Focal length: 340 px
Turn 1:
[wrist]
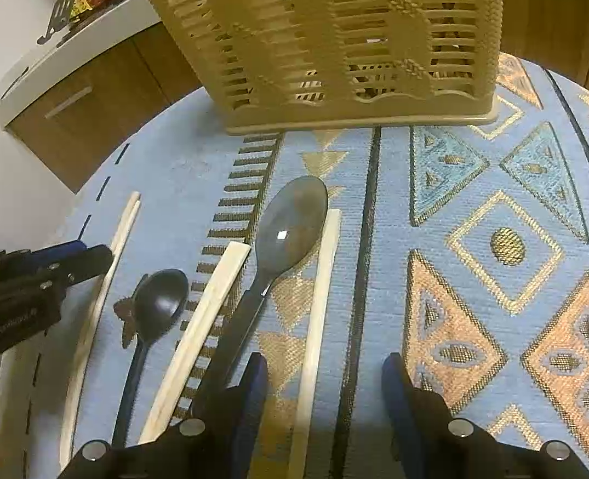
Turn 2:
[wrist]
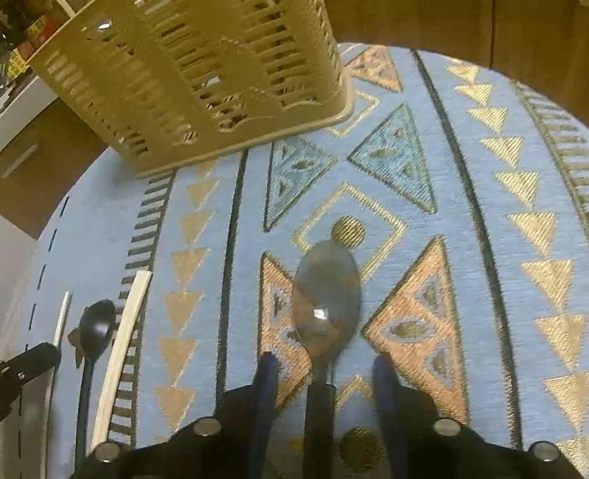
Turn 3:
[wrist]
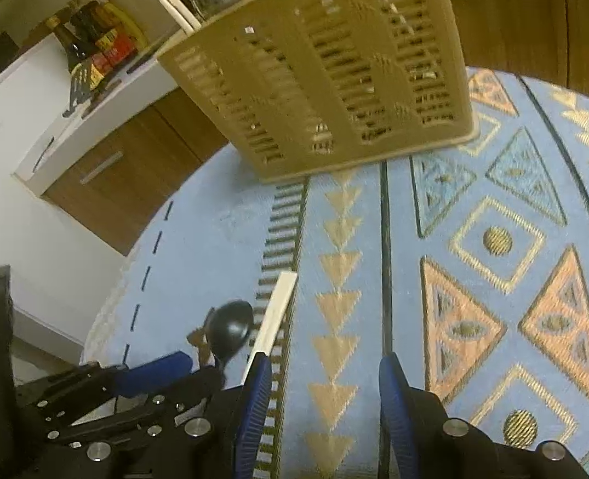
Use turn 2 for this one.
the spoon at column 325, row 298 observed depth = 140 mm
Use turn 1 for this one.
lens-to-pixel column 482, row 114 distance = 167 mm
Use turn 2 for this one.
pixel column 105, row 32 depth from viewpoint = 142 mm
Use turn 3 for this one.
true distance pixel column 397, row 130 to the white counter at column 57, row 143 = 657 mm
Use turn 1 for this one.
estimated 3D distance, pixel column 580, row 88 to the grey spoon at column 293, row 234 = 237 mm
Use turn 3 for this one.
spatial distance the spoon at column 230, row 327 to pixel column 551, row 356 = 189 mm
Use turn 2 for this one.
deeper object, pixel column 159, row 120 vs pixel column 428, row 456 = pixel column 159, row 120
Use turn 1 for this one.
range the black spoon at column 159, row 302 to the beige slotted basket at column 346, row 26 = 169 mm
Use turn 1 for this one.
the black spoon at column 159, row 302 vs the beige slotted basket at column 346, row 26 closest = the beige slotted basket
